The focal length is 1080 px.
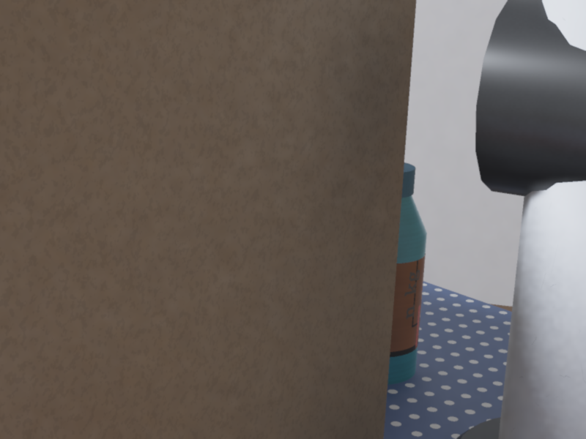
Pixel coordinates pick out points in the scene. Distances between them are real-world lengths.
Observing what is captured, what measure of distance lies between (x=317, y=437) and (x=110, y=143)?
0.591 ft

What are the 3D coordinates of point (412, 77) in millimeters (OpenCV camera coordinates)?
(337, -400, 3047)

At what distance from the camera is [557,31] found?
13.66 inches

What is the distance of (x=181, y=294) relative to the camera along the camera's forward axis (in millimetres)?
324

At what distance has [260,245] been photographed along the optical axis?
14.08 inches

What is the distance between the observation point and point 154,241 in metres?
0.308

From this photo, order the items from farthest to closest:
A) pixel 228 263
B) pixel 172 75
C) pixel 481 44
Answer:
pixel 481 44 → pixel 228 263 → pixel 172 75

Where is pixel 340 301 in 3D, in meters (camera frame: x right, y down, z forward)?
(0.018, 0.031, 0.416)

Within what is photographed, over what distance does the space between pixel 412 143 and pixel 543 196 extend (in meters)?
2.750

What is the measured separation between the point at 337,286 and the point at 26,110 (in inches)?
7.13

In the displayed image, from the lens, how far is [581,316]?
361 mm

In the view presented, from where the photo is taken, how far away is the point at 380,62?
408 millimetres

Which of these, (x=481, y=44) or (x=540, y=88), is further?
(x=481, y=44)

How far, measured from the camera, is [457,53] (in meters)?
3.005

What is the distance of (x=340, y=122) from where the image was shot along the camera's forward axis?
390 millimetres

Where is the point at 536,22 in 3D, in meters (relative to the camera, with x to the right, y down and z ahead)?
(0.079, -0.064, 0.351)

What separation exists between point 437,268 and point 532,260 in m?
2.822

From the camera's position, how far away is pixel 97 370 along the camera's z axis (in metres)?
0.296

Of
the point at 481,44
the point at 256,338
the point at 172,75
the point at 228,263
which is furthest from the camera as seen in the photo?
the point at 481,44

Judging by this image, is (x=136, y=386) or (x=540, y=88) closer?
(x=136, y=386)

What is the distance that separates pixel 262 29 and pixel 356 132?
0.078 m

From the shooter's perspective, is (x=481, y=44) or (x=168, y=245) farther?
(x=481, y=44)

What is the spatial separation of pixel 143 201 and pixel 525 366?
15.6cm
